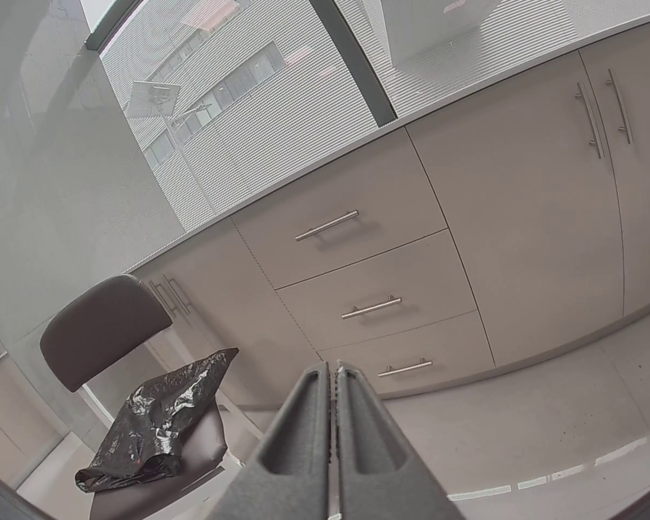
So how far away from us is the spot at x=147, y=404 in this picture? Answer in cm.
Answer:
It's about 67.2 cm away.
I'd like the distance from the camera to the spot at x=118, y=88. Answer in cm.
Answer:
Its depth is about 110.2 cm.
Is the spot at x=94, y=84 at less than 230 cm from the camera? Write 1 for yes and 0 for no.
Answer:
1
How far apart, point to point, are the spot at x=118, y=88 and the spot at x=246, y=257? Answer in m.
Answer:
About 1.323 m.
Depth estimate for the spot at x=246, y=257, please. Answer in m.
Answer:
That's 0.698 m.
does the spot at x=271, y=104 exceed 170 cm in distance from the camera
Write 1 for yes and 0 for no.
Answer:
0
